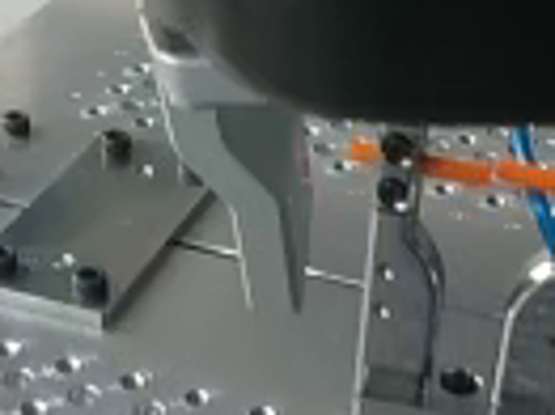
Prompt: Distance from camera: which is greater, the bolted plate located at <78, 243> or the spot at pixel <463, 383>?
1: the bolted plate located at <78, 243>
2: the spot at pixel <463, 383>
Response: 1

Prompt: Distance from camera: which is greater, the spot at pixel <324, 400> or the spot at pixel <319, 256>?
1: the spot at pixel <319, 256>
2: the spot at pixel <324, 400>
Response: 1

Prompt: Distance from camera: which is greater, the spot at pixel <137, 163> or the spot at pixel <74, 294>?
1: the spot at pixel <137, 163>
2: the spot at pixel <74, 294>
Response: 1

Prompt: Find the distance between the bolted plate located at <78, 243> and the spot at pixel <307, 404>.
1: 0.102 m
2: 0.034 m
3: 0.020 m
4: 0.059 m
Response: 1

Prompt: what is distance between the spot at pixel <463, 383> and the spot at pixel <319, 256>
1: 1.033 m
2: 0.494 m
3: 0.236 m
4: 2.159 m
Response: 3

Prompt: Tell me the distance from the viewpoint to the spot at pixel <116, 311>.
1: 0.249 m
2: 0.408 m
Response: 2

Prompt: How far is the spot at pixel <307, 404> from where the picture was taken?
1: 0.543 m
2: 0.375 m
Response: 2

